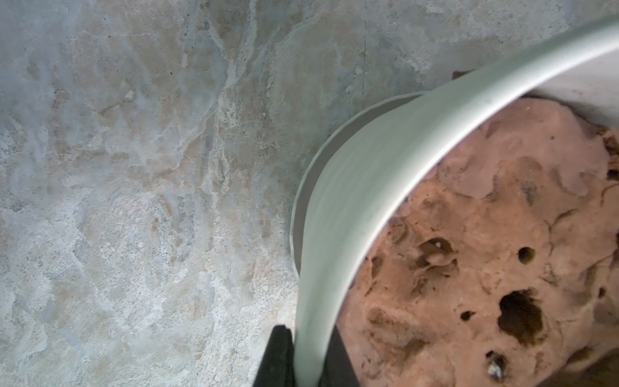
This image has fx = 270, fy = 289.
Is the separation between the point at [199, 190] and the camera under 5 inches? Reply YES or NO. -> NO
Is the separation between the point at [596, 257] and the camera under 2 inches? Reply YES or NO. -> NO
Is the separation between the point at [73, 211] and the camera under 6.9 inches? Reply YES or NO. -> NO
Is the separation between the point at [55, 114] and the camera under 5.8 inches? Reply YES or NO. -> NO
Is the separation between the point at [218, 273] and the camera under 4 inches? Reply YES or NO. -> NO
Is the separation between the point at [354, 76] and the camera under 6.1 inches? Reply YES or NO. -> NO
